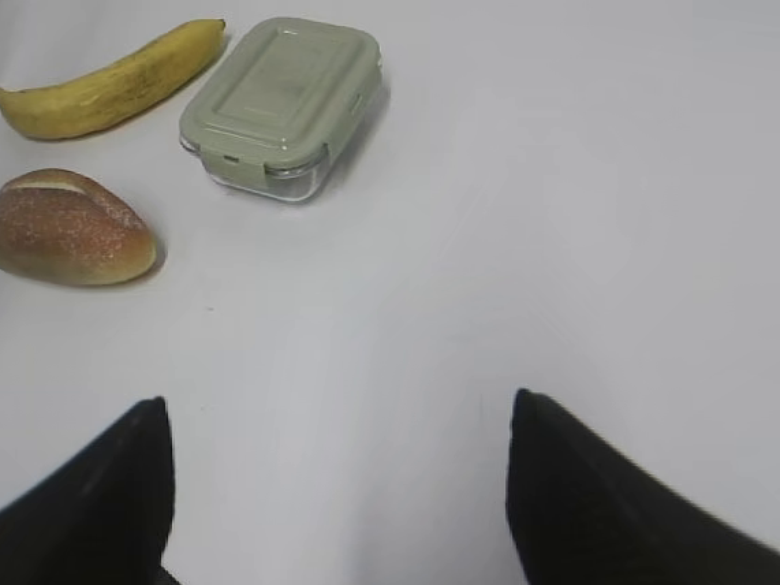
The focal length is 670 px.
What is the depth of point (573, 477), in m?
0.092
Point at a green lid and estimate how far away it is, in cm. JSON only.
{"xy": [293, 89], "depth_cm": 43.6}
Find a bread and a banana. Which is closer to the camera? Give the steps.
Bread: at (52, 226), depth ≈ 38.7 cm
Banana: at (84, 105), depth ≈ 49.2 cm
Compare the depths: 38.7 < 49.2
Answer: bread
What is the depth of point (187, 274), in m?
0.432
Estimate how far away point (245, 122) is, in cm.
42.1
